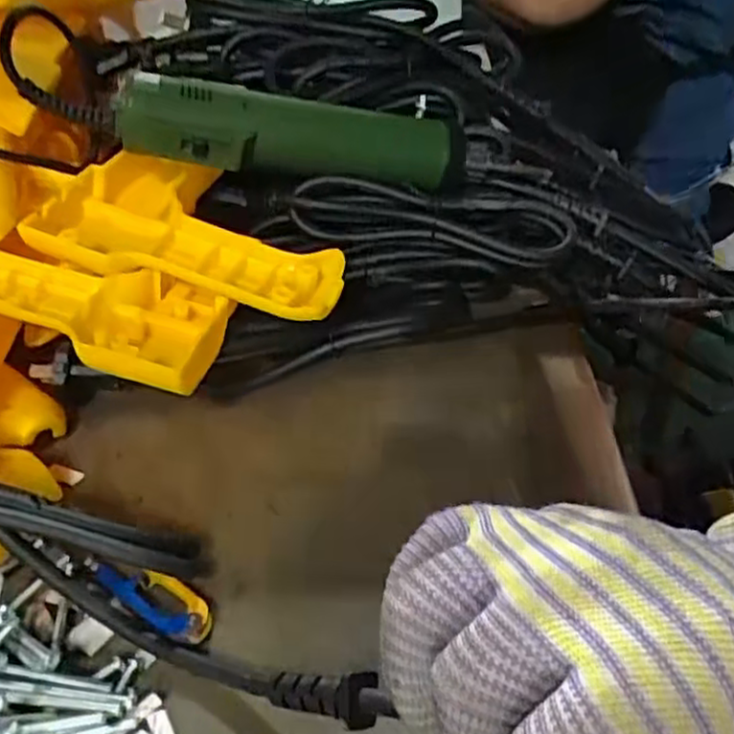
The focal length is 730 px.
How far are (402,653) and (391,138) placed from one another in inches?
12.16

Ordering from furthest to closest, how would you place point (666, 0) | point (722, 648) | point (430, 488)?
point (666, 0) > point (430, 488) > point (722, 648)

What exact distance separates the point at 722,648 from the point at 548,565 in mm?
38

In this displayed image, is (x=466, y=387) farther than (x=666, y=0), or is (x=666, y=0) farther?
(x=666, y=0)

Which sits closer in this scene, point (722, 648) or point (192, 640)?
point (722, 648)

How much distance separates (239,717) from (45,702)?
0.067m

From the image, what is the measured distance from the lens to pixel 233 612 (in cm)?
28.7

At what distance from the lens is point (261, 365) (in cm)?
38.0

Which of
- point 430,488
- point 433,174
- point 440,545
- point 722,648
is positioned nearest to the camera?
point 722,648

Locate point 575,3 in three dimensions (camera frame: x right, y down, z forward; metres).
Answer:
(0.294, -0.513, 1.024)

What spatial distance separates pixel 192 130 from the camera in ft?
1.161

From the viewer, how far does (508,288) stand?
0.420m

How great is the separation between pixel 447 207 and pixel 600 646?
288mm

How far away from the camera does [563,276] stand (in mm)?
426

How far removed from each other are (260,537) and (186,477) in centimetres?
5.0

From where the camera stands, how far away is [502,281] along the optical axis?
0.417 m

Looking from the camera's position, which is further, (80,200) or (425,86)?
(425,86)

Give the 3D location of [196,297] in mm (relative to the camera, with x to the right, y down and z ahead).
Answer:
(-85, -35, 362)

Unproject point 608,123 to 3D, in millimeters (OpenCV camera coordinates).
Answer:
(296, -298, 886)

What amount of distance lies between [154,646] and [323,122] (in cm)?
26.3

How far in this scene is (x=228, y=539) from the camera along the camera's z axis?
31.3 centimetres

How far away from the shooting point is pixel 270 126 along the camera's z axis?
0.368 metres

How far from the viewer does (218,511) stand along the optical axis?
324 millimetres
